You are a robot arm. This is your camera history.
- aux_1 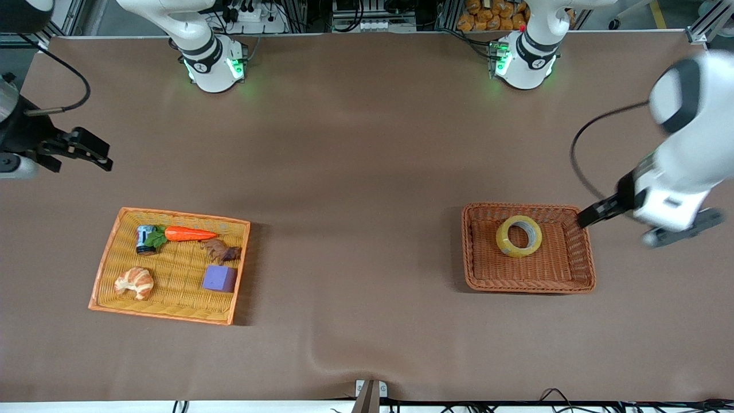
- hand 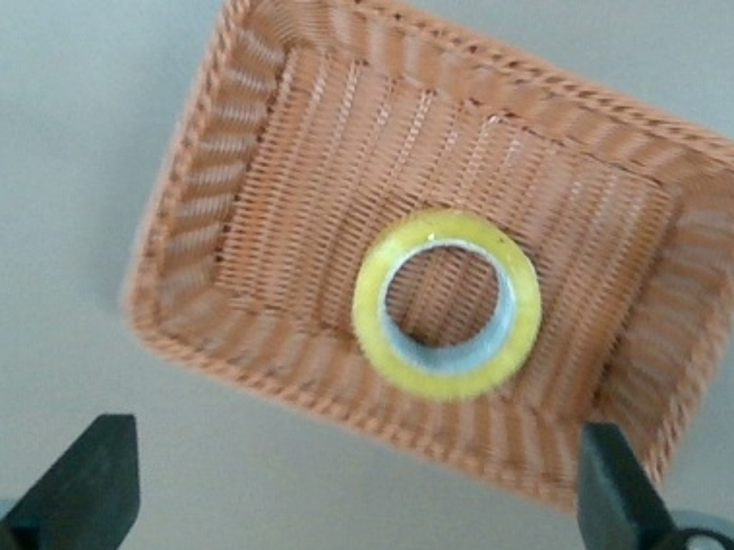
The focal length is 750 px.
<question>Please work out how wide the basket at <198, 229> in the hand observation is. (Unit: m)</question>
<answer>0.243 m.</answer>
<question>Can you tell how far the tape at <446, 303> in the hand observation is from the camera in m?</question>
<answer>0.507 m.</answer>
